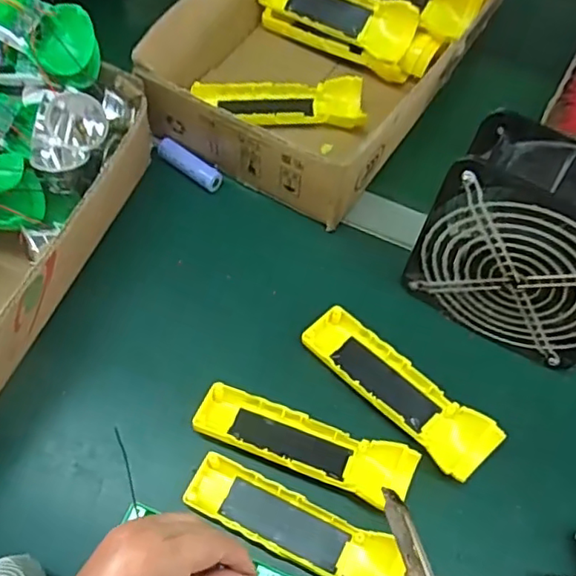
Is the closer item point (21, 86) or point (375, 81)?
point (21, 86)

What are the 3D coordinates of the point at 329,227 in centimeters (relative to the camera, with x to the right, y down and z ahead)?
(3.5, -4.8, 52.1)

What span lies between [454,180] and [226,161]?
0.22m

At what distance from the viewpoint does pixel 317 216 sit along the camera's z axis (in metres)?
0.51

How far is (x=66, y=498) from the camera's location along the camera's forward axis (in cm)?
39.6

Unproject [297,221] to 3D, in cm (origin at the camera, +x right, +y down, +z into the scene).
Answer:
(0.7, -5.4, 53.2)

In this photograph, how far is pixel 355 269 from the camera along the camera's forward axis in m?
0.52

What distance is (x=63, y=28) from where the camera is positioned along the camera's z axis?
468 millimetres

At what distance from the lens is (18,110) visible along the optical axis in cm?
48.7

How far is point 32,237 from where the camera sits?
43.1 centimetres

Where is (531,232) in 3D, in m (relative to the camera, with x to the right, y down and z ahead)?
(0.152, -0.031, 0.385)

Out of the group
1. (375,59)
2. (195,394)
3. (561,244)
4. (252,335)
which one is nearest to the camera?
(561,244)

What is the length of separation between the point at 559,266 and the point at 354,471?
19.1cm

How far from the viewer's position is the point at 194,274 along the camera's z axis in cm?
49.4

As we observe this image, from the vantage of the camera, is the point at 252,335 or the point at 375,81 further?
the point at 375,81

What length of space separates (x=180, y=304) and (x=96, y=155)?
131mm

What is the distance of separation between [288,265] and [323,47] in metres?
0.24

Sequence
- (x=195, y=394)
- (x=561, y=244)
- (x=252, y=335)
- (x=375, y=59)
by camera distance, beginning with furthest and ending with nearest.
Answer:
1. (x=375, y=59)
2. (x=252, y=335)
3. (x=195, y=394)
4. (x=561, y=244)

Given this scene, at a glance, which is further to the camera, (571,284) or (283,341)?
(283,341)

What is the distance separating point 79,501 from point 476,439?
0.976 ft

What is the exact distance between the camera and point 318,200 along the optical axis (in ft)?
1.64

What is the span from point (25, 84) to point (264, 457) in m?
0.37

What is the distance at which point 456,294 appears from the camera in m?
0.46
